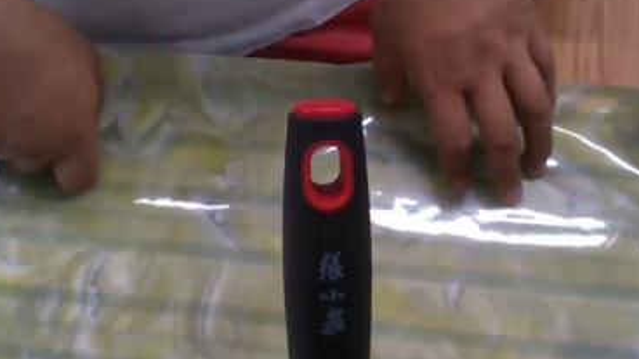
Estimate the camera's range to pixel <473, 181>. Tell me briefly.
Seen from the camera, pixel <473, 181> lies at a depth of 51.2 centimeters.
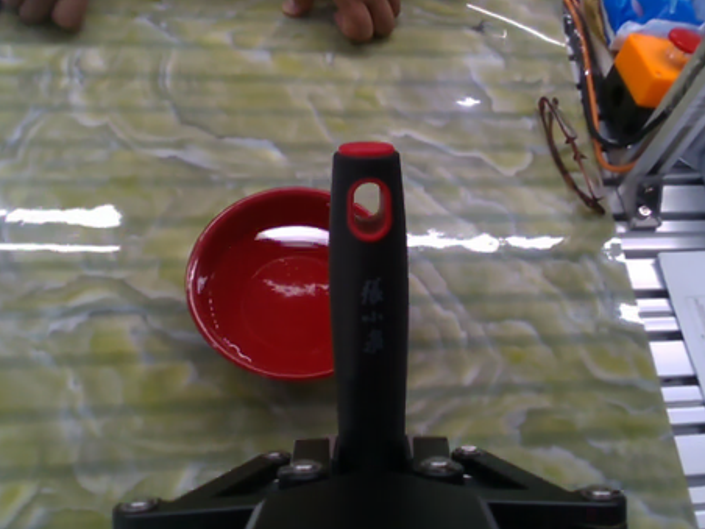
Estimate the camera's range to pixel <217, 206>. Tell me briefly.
Seen from the camera, pixel <217, 206> lies at a depth of 61.2 centimeters.
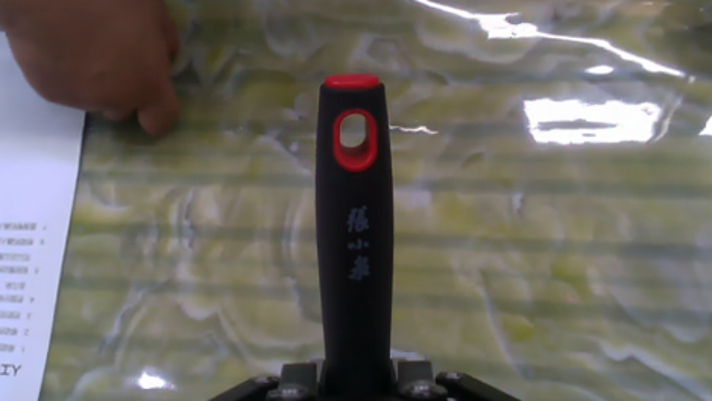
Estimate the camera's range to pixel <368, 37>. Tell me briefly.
Seen from the camera, pixel <368, 37> lies at a depth of 50.3 centimeters.
